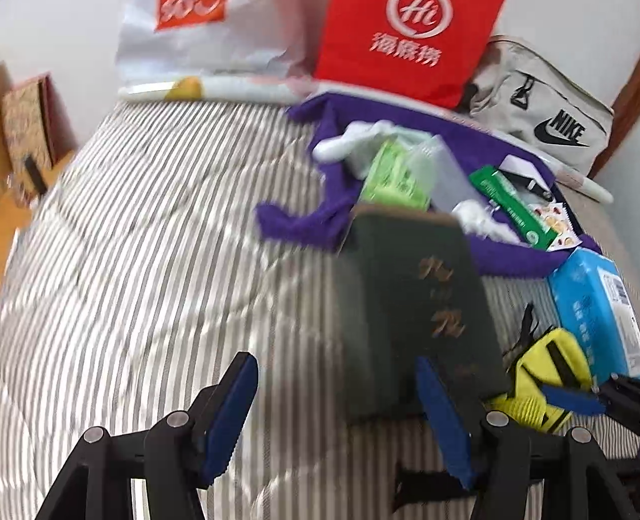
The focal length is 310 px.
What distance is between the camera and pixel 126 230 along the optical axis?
213mm

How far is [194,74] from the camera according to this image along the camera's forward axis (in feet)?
0.991

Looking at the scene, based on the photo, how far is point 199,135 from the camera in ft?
0.960

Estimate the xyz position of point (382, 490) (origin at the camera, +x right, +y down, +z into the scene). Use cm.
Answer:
(3.5, 13.5, 14.1)

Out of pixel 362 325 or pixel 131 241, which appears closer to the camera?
pixel 362 325

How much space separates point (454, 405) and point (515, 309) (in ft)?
0.689

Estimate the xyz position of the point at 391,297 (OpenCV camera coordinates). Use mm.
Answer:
(35, 18, 145)

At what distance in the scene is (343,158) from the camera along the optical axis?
0.763ft

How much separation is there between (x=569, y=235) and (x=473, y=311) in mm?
266

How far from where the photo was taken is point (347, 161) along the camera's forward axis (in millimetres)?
256

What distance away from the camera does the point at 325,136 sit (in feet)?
0.894

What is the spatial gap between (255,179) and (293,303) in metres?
0.125

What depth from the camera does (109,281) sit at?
0.186m

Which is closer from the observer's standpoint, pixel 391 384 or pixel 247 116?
pixel 391 384

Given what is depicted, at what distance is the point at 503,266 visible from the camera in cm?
23.6

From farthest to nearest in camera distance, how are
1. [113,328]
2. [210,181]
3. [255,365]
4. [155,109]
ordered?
[155,109] → [210,181] → [113,328] → [255,365]

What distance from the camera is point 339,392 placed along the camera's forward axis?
0.174 m

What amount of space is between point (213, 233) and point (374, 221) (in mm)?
126

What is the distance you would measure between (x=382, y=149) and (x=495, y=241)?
0.124 m

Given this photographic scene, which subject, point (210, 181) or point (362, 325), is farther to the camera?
point (210, 181)

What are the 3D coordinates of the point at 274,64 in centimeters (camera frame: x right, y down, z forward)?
(-5.9, -24.2, 32.2)

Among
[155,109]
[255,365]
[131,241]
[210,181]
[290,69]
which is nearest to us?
[255,365]

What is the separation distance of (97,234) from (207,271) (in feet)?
0.360
